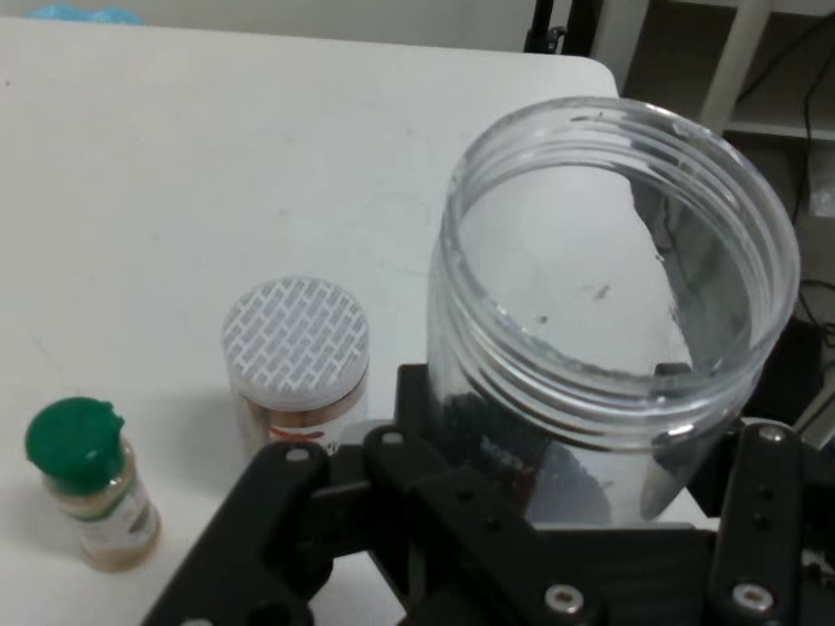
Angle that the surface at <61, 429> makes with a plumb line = 89°
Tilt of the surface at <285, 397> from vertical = 3°
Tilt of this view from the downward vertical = 40°
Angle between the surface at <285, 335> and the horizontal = 3°
